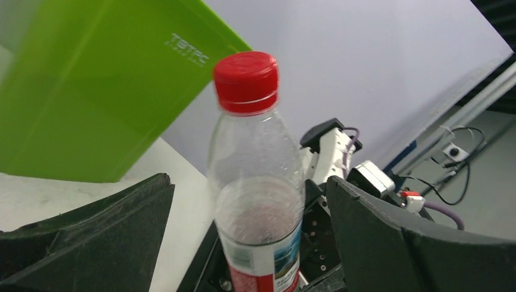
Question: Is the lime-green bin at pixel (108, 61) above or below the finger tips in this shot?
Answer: above

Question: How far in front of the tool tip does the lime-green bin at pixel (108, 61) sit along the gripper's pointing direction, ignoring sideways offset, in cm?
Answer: 22.5 cm

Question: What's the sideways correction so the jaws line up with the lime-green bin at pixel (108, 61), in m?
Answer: left: 0.193 m

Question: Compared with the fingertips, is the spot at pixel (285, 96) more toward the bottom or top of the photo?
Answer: top

